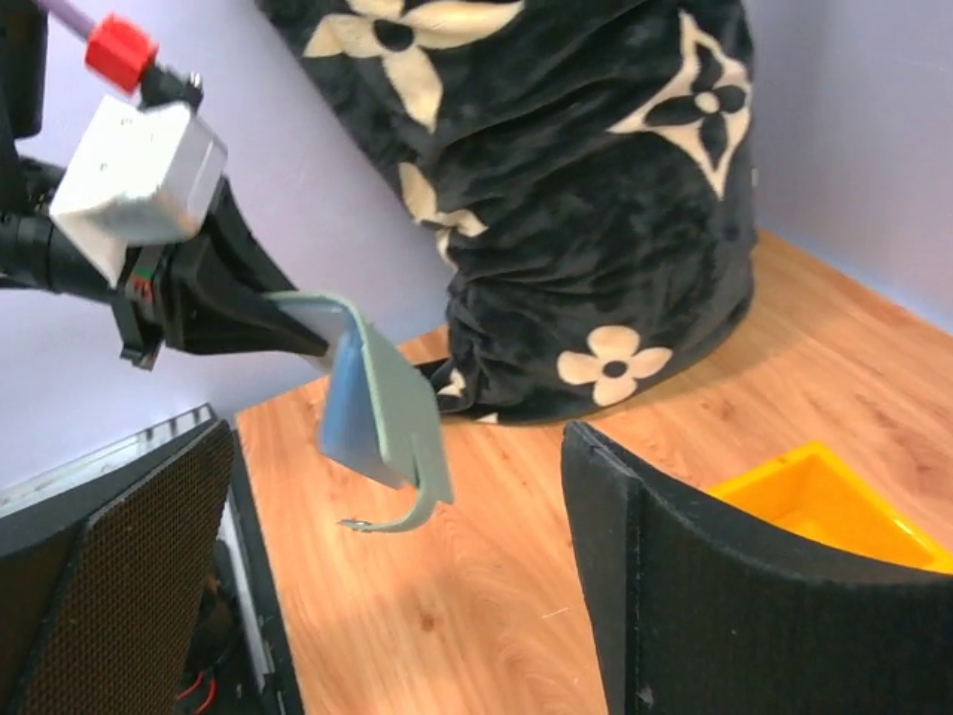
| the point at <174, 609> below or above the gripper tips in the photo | Below |
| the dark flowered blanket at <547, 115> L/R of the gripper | Right |
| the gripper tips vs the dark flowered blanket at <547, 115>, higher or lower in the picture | Lower |
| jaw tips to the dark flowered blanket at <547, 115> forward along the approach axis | 37.2 centimeters |
